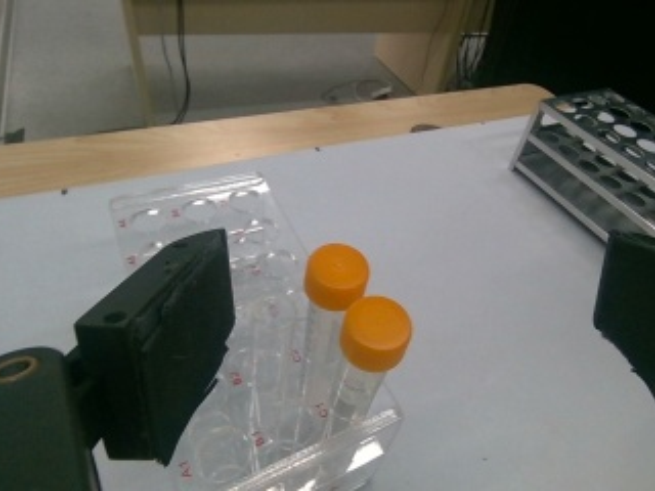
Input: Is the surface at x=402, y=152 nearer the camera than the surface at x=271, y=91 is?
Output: Yep.
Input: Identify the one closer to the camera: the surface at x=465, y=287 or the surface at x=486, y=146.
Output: The surface at x=465, y=287.
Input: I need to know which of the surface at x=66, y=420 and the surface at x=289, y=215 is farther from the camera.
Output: The surface at x=289, y=215.
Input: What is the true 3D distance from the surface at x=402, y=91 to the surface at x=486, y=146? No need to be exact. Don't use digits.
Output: One hundred sixty-nine centimetres.
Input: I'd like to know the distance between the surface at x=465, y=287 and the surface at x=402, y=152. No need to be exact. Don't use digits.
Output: Sixteen centimetres.
